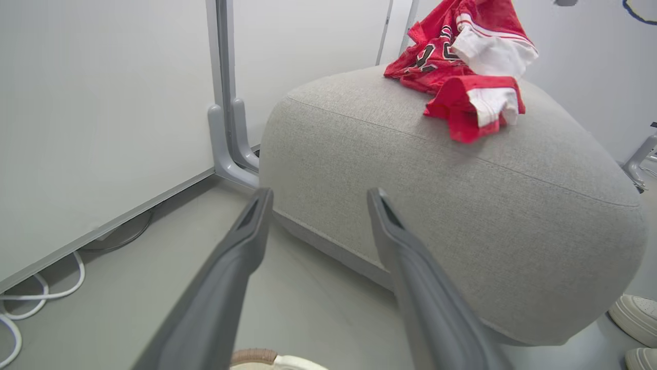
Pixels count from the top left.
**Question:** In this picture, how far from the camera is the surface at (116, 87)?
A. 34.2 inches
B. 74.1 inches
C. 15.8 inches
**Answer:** C

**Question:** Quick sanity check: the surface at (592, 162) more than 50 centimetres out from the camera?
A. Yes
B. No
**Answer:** B

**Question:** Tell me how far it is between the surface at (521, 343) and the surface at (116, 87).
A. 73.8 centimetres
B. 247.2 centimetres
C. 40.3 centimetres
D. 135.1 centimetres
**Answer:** A

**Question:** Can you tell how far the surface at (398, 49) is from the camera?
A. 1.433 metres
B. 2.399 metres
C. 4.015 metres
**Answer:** A

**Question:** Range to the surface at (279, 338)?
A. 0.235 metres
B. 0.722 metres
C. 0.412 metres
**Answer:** C

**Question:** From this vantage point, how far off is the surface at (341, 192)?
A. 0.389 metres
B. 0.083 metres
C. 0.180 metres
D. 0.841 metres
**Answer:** A

